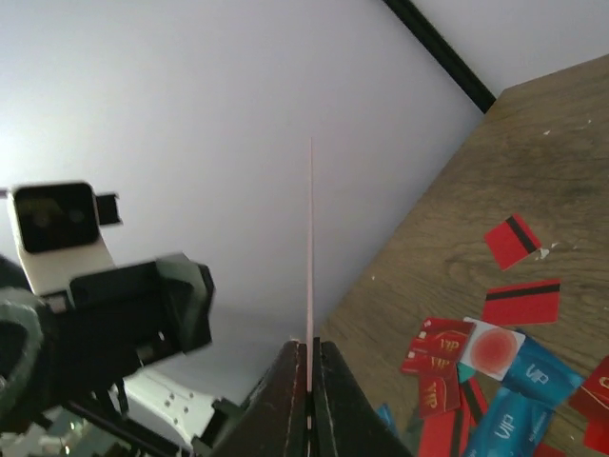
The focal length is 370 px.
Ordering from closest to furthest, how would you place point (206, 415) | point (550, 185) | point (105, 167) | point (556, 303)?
1. point (556, 303)
2. point (206, 415)
3. point (550, 185)
4. point (105, 167)

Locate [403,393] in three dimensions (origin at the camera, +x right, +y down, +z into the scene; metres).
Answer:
(0.125, 0.203, 0.454)

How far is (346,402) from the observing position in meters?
0.062

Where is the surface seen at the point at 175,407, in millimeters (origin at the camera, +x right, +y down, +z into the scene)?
(-164, 230, 475)

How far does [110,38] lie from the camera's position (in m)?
0.670

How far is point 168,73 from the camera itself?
2.292 ft

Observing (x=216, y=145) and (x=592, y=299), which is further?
(x=216, y=145)

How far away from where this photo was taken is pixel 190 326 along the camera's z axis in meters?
0.213

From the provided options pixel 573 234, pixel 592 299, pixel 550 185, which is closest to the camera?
pixel 592 299

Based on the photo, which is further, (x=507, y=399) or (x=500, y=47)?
(x=500, y=47)

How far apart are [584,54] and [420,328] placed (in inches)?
21.42

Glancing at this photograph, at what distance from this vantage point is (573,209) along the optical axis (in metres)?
0.434

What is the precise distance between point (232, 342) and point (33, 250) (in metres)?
0.607

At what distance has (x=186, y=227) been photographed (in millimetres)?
736

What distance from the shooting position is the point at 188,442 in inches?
17.33

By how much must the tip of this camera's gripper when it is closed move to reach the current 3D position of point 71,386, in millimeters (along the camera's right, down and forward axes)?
(-128, 52, 106)

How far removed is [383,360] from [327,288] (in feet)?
0.972

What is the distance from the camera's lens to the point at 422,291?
0.560 m

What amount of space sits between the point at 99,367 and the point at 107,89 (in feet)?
2.044

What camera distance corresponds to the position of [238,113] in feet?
2.412

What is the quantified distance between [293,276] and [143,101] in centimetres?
45.3

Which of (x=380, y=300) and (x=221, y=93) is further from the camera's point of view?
(x=221, y=93)

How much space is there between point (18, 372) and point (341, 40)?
78.0cm

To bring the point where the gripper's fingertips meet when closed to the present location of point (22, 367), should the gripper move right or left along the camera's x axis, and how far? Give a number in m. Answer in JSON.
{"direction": "left", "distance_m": 0.132}

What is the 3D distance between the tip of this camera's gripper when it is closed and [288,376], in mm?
23

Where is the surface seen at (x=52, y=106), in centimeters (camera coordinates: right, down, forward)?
(-45.0, -22.0, 66.1)

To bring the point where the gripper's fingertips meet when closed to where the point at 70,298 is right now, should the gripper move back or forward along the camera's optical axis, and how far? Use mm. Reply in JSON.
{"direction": "forward", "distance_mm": 120}
